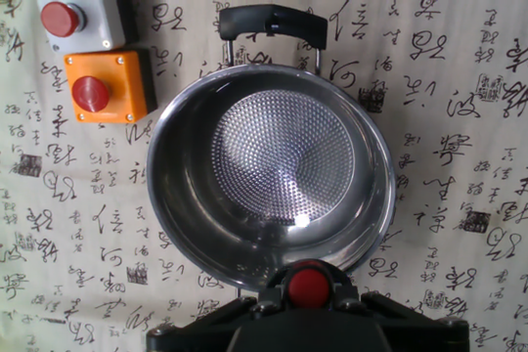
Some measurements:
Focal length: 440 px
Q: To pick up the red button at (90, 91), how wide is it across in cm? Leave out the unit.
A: 4
